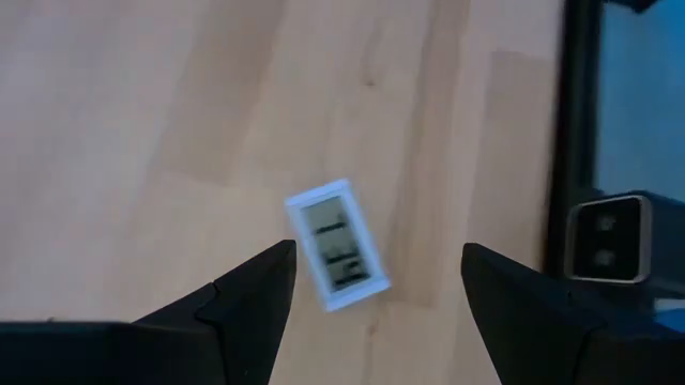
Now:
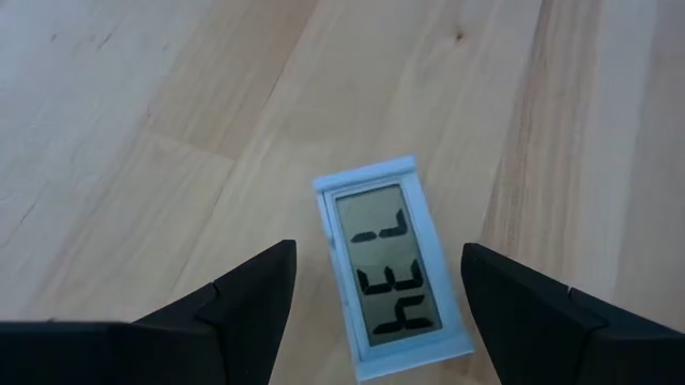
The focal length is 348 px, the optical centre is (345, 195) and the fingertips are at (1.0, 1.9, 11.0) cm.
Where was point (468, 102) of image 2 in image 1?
[378, 133]
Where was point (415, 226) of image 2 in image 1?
[351, 220]
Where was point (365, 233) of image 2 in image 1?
[322, 228]
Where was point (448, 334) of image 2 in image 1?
[376, 279]
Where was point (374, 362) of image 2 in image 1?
[336, 300]
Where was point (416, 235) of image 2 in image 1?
[352, 226]
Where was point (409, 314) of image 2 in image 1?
[353, 272]
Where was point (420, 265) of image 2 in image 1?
[356, 243]
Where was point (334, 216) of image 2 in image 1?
[302, 219]
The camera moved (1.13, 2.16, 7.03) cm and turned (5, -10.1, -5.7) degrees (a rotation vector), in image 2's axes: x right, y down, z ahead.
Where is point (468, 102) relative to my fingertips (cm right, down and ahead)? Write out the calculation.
Match in image 1: (378, 133)
Lens distortion: small
Corrected for the turn = (378, 133) rotated by (-5, 10.1, 5.7) degrees = (446, 169)
Shift in y = 169 − 102 = 67 px
Pixels from centre = 169 − 195 = -26 px
Depth = (focal length × move down − pixels from centre × move ahead) ÷ shift = (348 × 2.16 − (-26) × 7.03) ÷ 67 = (751.68 − (-182.78)) ÷ 67 = 934.46 ÷ 67 = 13.9 cm
Right of the camera = (x − centre x) × depth ÷ focal length = (468 − 345) × 13.9 ÷ 348 = 4.9 cm
Down from the camera = (y − centre y) × depth ÷ focal length = (102 − 195) × 13.9 ÷ 348 = -3.7 cm
From the fingertips = (right, down, depth) − fingertips = (4.9, -3.7, 13.9) − (1.0, 1.9, 11.0) = (3.9, -5.6, 2.9) cm
Is that point where the fingertips would close? no
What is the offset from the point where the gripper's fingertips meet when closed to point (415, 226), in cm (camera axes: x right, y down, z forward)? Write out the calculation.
Match in image 1: (351, 220)
Lens distortion: small
Corrected for the turn = (351, 220) rotated by (-5, 10.1, 5.7) degrees = (409, 255)
Shift in y = 255 − 226 = 29 px
Pixels from centre = 255 − 195 = 60 px
Depth = (focal length × move down − pixels from centre × move ahead) ÷ shift = (348 × 2.16 − 60 × 7.03) ÷ 29 = (751.68 − 421.8) ÷ 29 = 329.88 ÷ 29 = 11.4 cm
Right of the camera = (x − centre x) × depth ÷ focal length = (415 − 345) × 11.4 ÷ 348 = 2.3 cm
Down from the camera = (y − centre y) × depth ÷ focal length = (226 − 195) × 11.4 ÷ 348 = 1.0 cm
From the fingertips = (right, down, depth) − fingertips = (2.3, 1.0, 11.4) − (1.0, 1.9, 11.0) = (1.3, -0.9, 0.4) cm
Is that point where the fingertips would close? maybe
